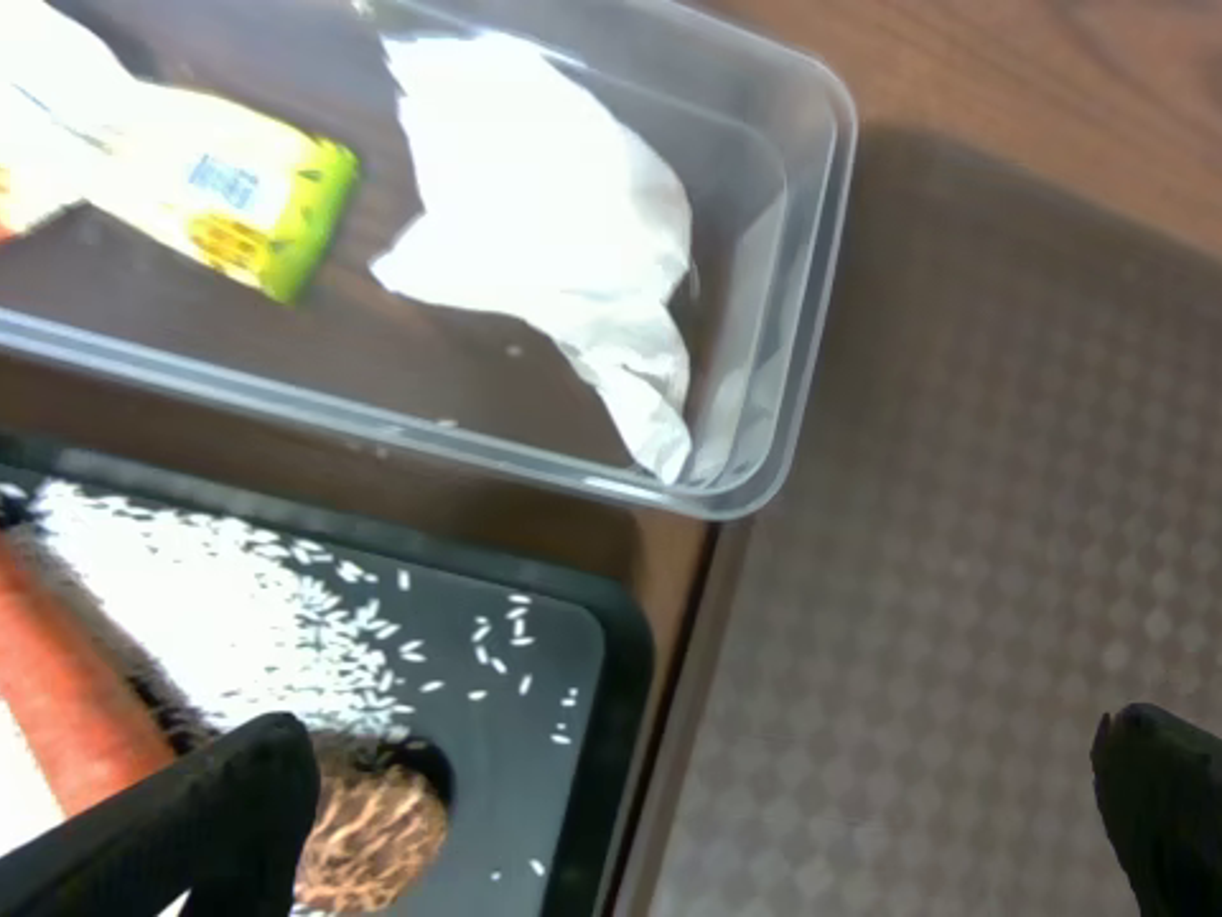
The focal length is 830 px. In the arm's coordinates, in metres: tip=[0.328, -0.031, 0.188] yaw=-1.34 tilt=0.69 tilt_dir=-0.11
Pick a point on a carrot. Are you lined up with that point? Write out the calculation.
Carrot: at (95, 737)
Where the gripper would land if lowered straight down: (549, 658)
Error right in the image ≈ -0.122 m
Error up in the image ≈ -0.021 m
Image right, in the arm's axes = (cos(yaw), sin(yaw)) = (cos(-1.34), sin(-1.34)) = (0.229, -0.973)
Image up, in the arm's axes = (-sin(yaw), cos(yaw)) = (0.973, 0.229)
Move = error right × image right + error up × image up = -0.122 × (0.229, -0.973) + (-0.021) × (0.973, 0.229) = (-0.048, 0.114) m
Target = tip + move = (0.328, -0.031) + (-0.048, 0.114) = (0.280, 0.083) m
Length of the move = √((-0.048)² + 0.114²) = 0.124 m
Lined up (within 0.02 m)? 0.124 ≥ 0.02, so no
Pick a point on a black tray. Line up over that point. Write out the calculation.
Black tray: at (535, 806)
Where the gripper would land if lowered straight down: (549, 658)
Error right in the image ≈ -0.002 m
Error up in the image ≈ -0.048 m
Image right, in the arm's axes = (cos(yaw), sin(yaw)) = (cos(-1.34), sin(-1.34)) = (0.229, -0.973)
Image up, in the arm's axes = (-sin(yaw), cos(yaw)) = (0.973, 0.229)
Move = error right × image right + error up × image up = -0.002 × (0.229, -0.973) + (-0.048) × (0.973, 0.229) = (-0.047, -0.009) m
Target = tip + move = (0.328, -0.031) + (-0.047, -0.009) = (0.281, -0.040) m
Length of the move = √((-0.047)² + (-0.009)²) = 0.048 m
Already lined up (within 0.02 m)? 0.048 ≥ 0.02, so no
